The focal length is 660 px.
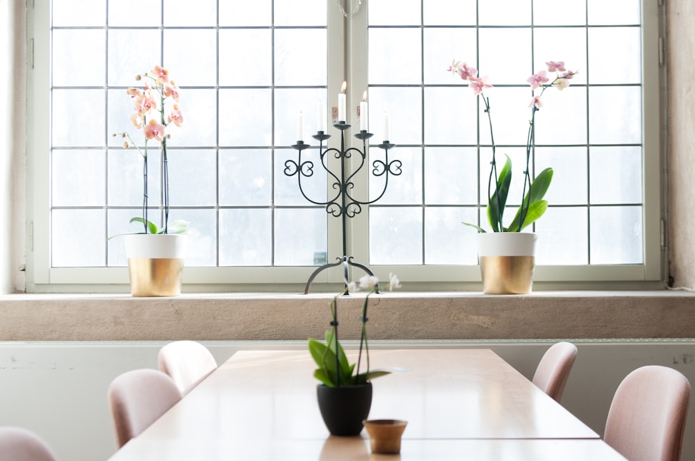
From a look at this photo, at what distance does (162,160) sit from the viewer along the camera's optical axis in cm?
312

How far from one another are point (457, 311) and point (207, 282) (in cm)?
121

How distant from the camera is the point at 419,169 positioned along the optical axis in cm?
325

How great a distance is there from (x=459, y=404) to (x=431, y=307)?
110 centimetres

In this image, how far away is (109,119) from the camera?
325cm

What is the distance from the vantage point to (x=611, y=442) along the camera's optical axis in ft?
6.03

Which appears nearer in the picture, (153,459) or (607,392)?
(153,459)

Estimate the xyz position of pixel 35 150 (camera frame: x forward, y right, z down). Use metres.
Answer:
(3.22, -1.52, -0.39)

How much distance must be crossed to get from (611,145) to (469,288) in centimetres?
98

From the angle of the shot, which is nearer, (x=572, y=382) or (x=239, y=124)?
(x=572, y=382)

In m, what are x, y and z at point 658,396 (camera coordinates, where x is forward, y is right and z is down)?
(1.69, 0.79, 0.42)

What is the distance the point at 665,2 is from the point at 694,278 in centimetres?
135

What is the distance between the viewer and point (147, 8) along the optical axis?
3.28 meters

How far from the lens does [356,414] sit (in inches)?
56.5

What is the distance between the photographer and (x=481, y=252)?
2926 mm

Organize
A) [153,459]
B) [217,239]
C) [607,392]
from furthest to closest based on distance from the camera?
[217,239] > [607,392] > [153,459]

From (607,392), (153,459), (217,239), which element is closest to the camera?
(153,459)

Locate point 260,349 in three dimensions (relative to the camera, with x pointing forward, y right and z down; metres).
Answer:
(2.78, -0.36, 0.50)

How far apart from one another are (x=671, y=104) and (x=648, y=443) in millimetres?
2080

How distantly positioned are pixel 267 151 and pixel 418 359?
137 cm

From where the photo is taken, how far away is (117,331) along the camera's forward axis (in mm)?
2824

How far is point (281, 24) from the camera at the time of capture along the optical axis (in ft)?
10.8
